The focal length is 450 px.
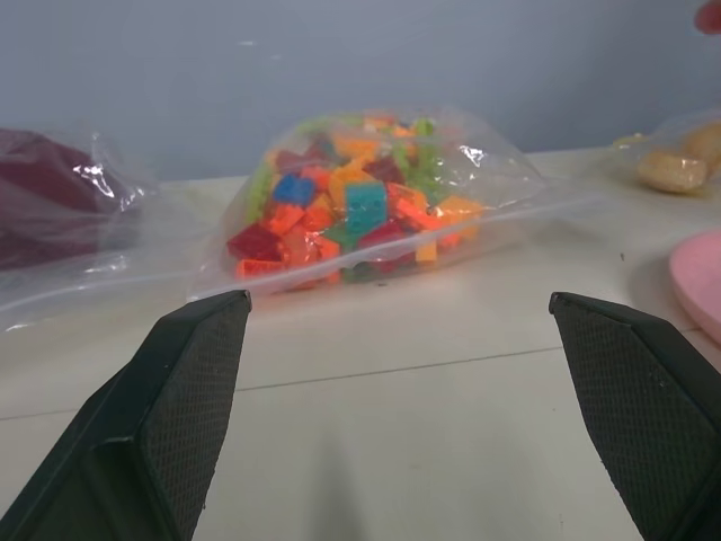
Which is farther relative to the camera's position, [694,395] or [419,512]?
[419,512]

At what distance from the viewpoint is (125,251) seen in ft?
1.116

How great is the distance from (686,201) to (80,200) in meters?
0.560

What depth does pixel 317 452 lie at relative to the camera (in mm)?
208

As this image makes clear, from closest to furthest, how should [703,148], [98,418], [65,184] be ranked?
[98,418] → [65,184] → [703,148]

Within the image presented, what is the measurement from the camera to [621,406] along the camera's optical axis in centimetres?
7.6

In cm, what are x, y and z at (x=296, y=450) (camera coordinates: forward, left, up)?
(20.9, 2.9, -8.4)

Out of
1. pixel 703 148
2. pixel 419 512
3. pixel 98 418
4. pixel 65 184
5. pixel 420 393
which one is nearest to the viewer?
pixel 98 418

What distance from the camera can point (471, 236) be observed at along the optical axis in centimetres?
34.5

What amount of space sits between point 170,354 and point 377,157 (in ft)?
1.176

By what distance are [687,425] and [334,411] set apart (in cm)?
18.6

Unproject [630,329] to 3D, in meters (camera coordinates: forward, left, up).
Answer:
(0.073, -0.045, -0.010)

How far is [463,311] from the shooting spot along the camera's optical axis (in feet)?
0.982

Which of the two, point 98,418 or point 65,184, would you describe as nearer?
point 98,418

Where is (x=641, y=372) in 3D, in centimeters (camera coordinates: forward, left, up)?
(7.0, -4.5, -1.6)

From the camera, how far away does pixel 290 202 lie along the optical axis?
365 millimetres

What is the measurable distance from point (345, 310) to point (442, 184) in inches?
5.92

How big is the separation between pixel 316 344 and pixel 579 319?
8.07 inches

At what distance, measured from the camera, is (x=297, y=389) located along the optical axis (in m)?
0.245

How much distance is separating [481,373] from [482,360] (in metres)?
0.013

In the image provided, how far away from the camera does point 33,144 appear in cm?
35.9

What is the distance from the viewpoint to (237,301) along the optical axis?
0.094m
